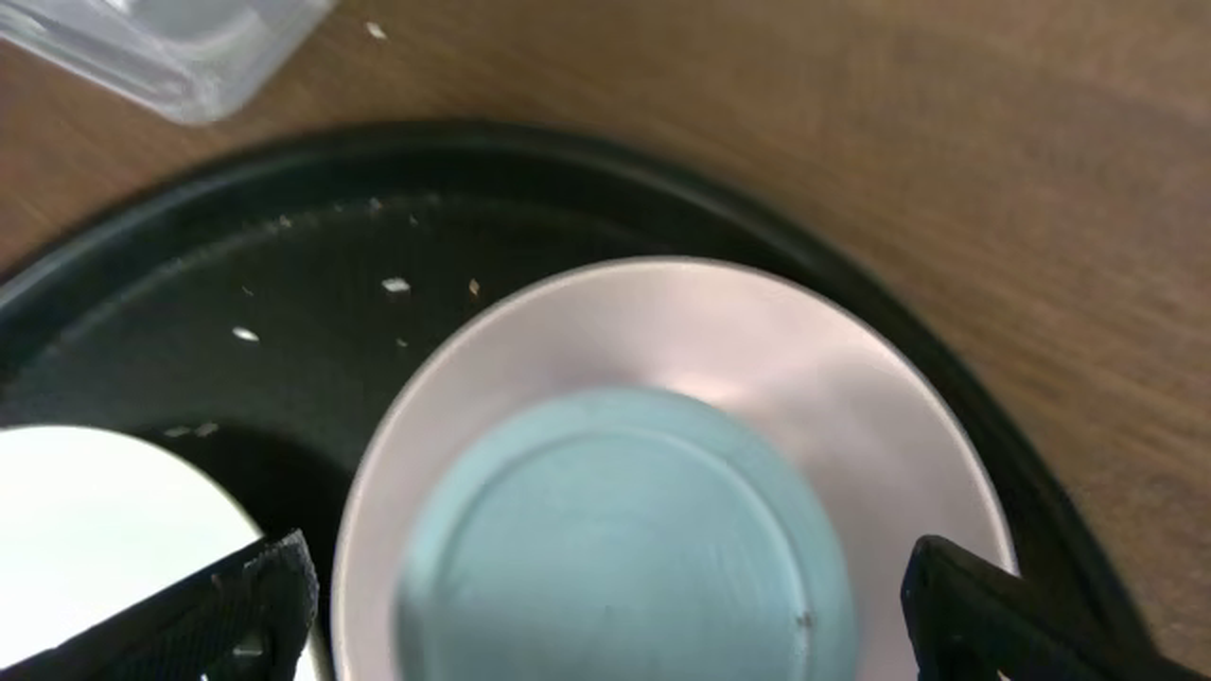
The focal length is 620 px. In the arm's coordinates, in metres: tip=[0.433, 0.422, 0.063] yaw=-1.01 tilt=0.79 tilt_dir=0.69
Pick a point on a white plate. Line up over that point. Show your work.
White plate: at (695, 328)
Where the gripper would land: (633, 565)
Offset right in the image ≈ 0.017 m
Offset up in the image ≈ 0.048 m
Image right, in the arm's axes = (cos(yaw), sin(yaw)) = (cos(-1.01), sin(-1.01)) = (0.532, -0.847)
Image up, in the arm's axes = (-sin(yaw), cos(yaw)) = (0.847, 0.532)
Move = offset right × image right + offset up × image up = 0.017 × (0.532, -0.847) + 0.048 × (0.847, 0.532) = (0.050, 0.011) m
New position = tip + move = (0.433, 0.422) + (0.050, 0.011) = (0.483, 0.433) m
Distance to move = √(0.050² + 0.011²) = 0.051 m
Lined up already (within 0.02 m)? 0.051 ≥ 0.02, so no
